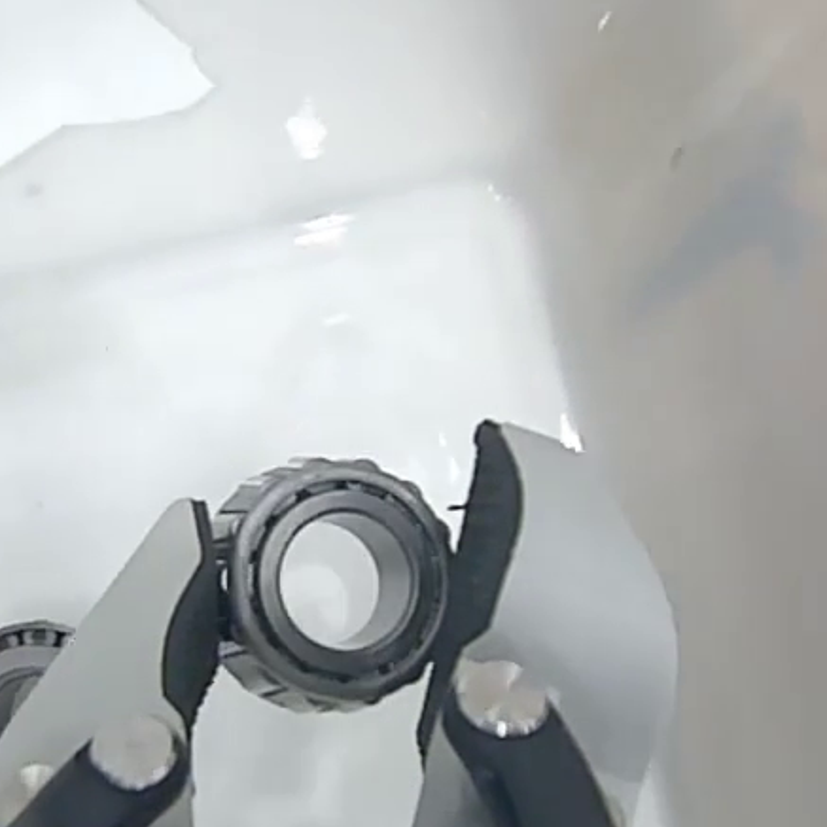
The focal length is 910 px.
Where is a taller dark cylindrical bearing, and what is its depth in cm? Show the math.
Location: (305, 663)
Opposite edges: (328, 461), (342, 708)
Apparent size = sqrt((342 - 328)**2 + (708 - 461)**2) = 247 px
Physical size ~ 3.3 cm
Depth = focal length * physical size / apparent size = 910 * 3.3 / 247 = 12.2 cm
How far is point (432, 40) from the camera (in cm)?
13.8
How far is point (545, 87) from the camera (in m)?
0.154
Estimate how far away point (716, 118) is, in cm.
11.4
